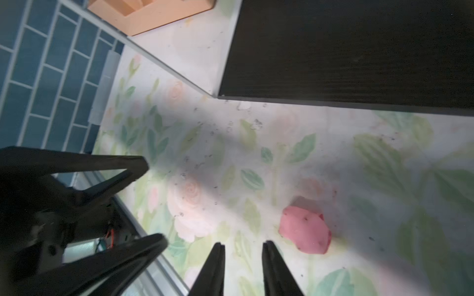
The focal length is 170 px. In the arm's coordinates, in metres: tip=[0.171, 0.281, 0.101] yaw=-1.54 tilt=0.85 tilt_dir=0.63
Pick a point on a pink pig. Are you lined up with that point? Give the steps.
Pink pig: pixel (303, 227)
Going straight down, the gripper lands at: (287, 223)
Gap right in the picture ≈ 0.016 m
Gap up in the picture ≈ -0.001 m
Picture right, in the arm's axes = (cos(yaw), sin(yaw)) = (cos(-1.54), sin(-1.54)) = (0.031, -1.000)
Picture up, in the arm's axes = (-sin(yaw), cos(yaw)) = (1.000, 0.031)
Move = gap right × picture right + gap up × picture up = 0.016 × (0.031, -1.000) + (-0.001) × (1.000, 0.031) = (-0.001, -0.016) m
Target = tip + move = (0.171, 0.281) + (-0.001, -0.016) = (0.170, 0.265) m
Distance to move = √((-0.001)² + (-0.016)²) = 0.016 m
Lined up (within 0.02 m)? 0.016 < 0.02, so yes
